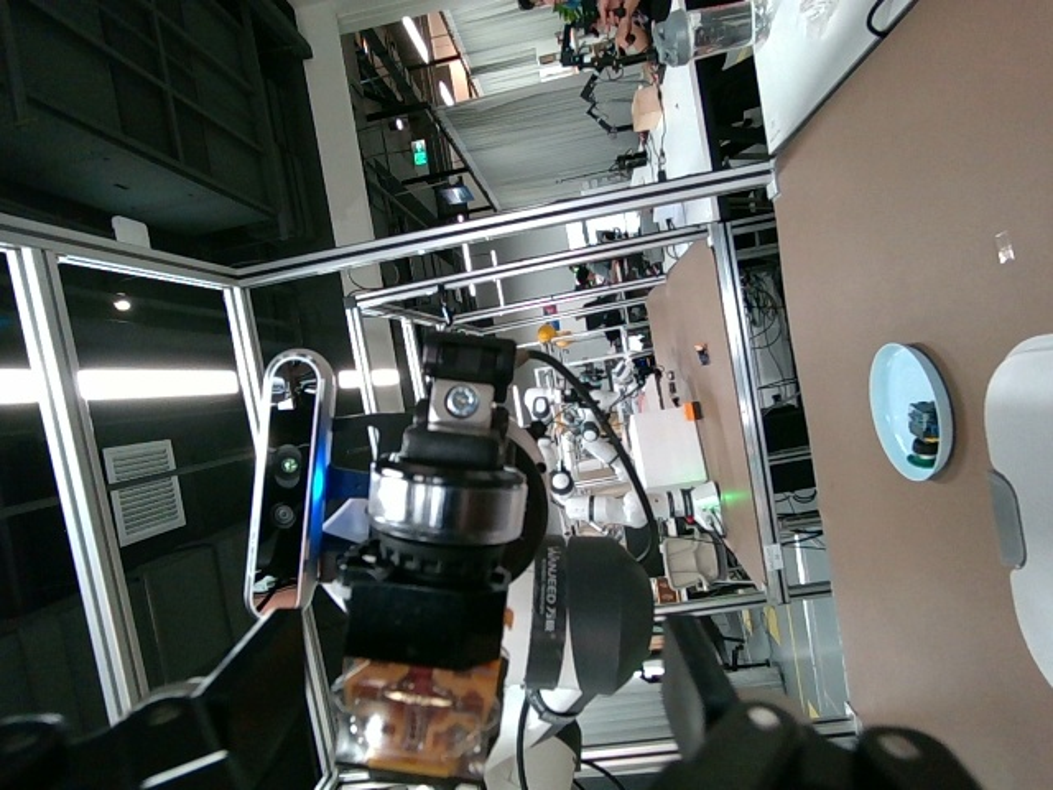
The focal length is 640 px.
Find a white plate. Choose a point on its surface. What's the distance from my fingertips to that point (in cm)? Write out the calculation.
Where the fingertips would meet: at (488, 629), depth ~ 16.4 cm
White plate: at (905, 377), depth ~ 84.1 cm
Forward = object depth - fingertip depth = 84.1 - 16.4 = 67.7 cm
Right of the fingertips ~ 51.0 cm
Down from the fingertips ~ -8.6 cm
Straight-line distance = sqrt(forward**2 + right**2 + down**2) = sqrt(67.7**2 + 51.0**2 + (-8.6)**2) = 85.2 cm
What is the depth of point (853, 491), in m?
1.141
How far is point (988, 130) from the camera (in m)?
0.620
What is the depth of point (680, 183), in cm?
131.8
